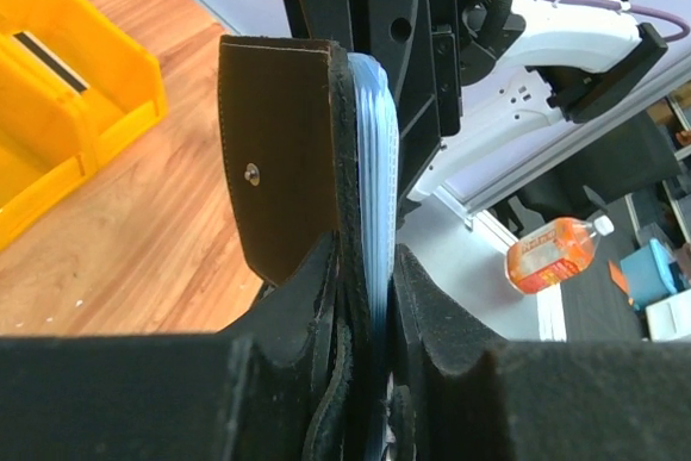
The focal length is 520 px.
The object referred to as the orange bottle seen at x=552, y=253 is roughly 0.206 m long.
Measured point to point, the yellow plastic bin seen at x=29, y=2 and the orange bottle seen at x=552, y=253 are 0.829 m apart.
The width of the orange bottle seen at x=552, y=253 is 0.099 m.
The orange bottle seen at x=552, y=253 lies at roughly 0.906 m from the camera.
